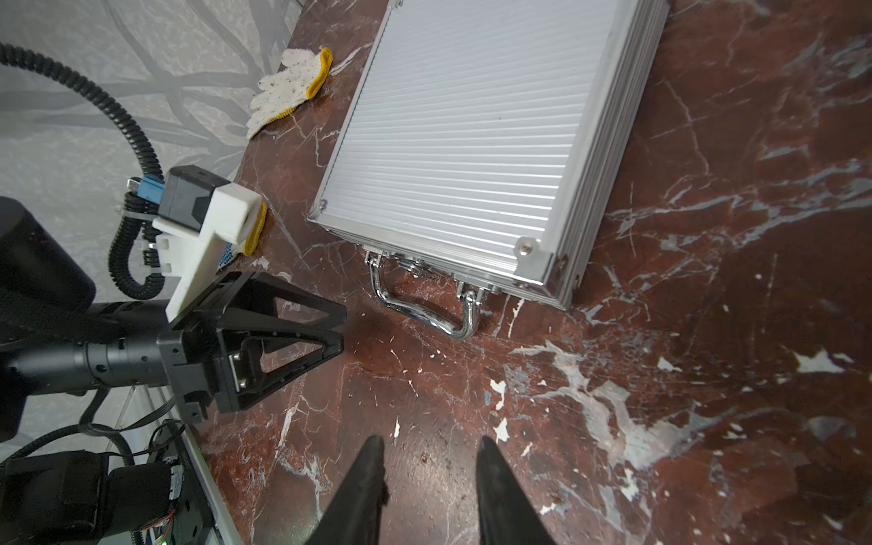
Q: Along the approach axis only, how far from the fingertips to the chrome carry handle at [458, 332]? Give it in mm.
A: 110 millimeters
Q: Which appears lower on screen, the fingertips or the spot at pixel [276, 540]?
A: the spot at pixel [276, 540]
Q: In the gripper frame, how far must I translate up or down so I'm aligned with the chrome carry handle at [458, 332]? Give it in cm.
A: down: 4.0 centimeters
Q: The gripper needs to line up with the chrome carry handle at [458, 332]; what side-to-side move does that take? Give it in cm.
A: right: 2.1 centimeters
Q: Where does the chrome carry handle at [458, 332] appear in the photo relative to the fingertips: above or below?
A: above
